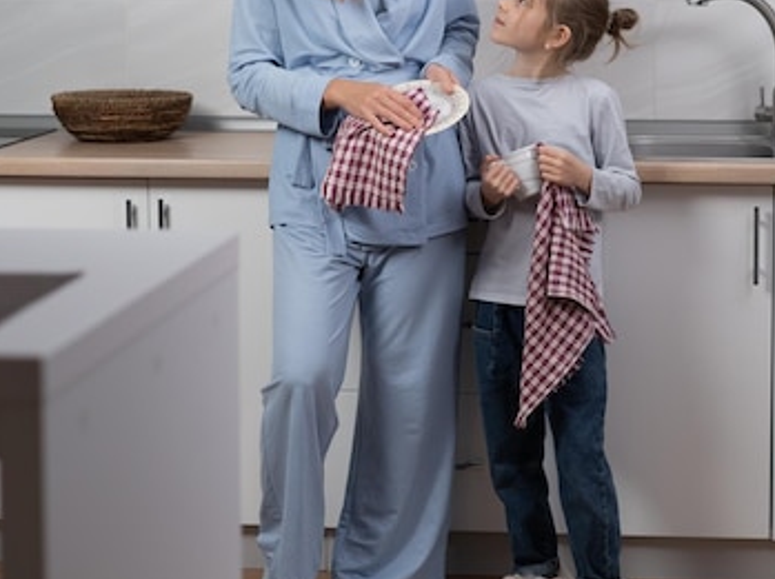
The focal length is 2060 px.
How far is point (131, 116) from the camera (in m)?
3.736
